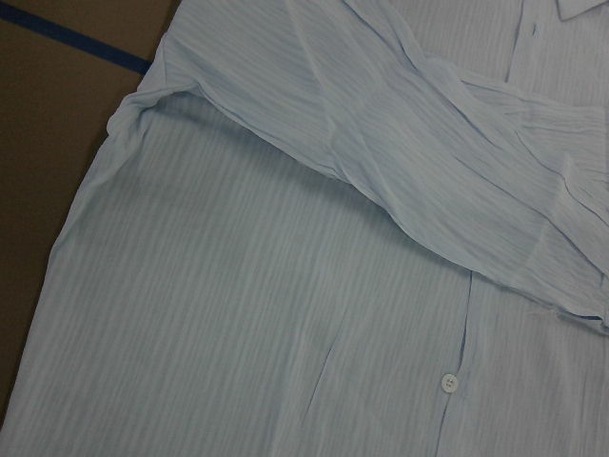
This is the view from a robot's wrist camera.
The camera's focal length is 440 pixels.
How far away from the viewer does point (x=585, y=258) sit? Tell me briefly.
Roughly 35.7 centimeters from the viewpoint.

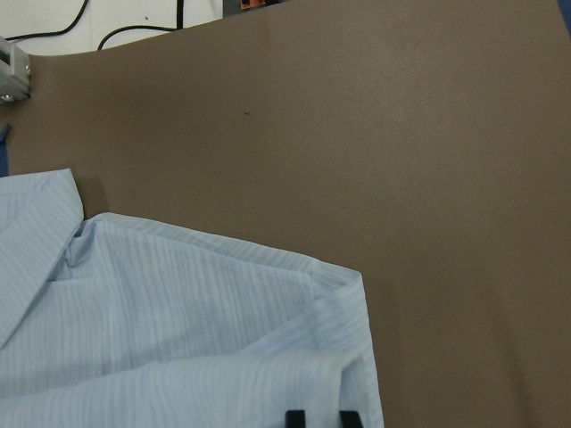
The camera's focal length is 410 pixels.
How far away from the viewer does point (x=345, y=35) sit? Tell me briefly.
Roughly 28.4 centimeters from the viewpoint.

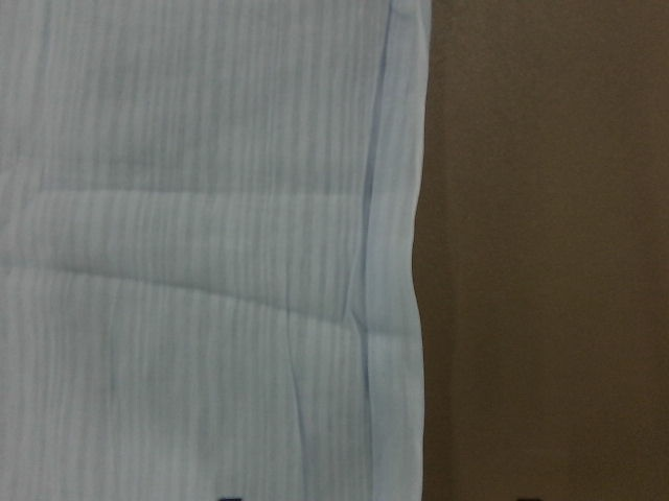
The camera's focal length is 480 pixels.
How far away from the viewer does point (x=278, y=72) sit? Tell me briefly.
Roughly 16.6 centimeters from the viewpoint.

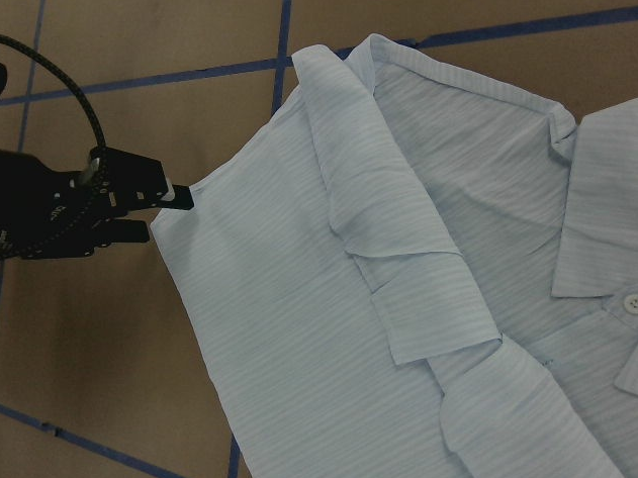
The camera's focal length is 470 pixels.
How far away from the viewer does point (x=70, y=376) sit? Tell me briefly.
Roughly 50.5 centimeters from the viewpoint.

